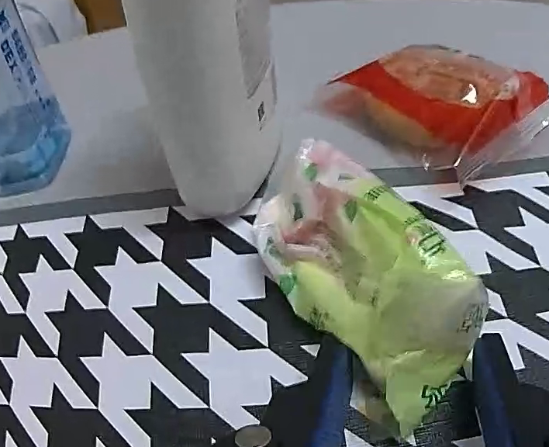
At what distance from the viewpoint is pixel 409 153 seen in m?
0.180

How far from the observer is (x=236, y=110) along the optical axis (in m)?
0.141

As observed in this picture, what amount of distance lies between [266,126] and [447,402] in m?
0.105

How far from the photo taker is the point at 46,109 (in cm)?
19.4

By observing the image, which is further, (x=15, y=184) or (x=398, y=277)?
(x=15, y=184)

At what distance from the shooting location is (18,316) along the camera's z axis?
6.09 inches

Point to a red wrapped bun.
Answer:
(443, 104)

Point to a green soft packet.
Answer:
(377,282)

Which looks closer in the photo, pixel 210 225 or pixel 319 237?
pixel 319 237

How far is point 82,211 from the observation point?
182mm

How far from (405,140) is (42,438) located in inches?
6.49

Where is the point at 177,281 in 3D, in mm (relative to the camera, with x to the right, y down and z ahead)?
(-33, 19, 156)

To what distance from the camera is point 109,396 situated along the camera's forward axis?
0.132 metres

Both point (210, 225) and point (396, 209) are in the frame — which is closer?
point (396, 209)

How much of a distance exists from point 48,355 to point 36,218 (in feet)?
0.211

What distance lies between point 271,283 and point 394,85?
90mm

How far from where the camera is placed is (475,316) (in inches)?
4.06

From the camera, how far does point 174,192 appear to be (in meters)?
0.182

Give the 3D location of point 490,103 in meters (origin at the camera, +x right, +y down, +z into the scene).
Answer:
(0.077, -0.045, 0.157)
